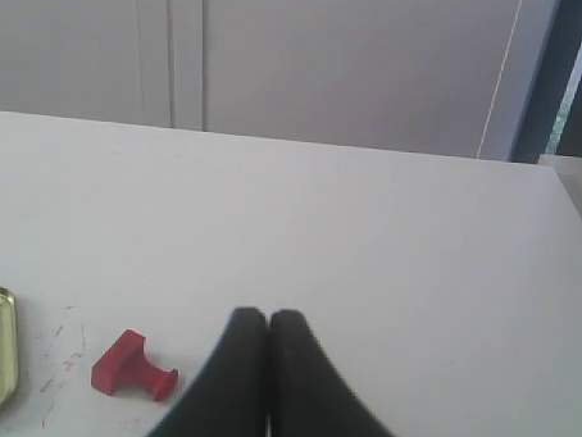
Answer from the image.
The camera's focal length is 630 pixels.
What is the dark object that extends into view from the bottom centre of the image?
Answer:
It appears to be part of the gripper that carries the camera.
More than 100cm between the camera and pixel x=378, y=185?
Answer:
no
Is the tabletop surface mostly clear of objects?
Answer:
Yes, it is mostly clear.
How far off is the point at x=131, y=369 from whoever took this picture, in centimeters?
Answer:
44.8cm
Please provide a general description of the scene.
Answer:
A mostly empty white tabletop stands before a pale grey background. A small red block-like object rests on the table towards the lower left, and part of a yellowish-rimmed object enters at the left edge. Dark gripper parts are visible at the bottom centre.
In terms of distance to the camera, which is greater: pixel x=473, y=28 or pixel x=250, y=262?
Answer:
pixel x=473, y=28
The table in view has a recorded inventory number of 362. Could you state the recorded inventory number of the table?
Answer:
The number is 362.
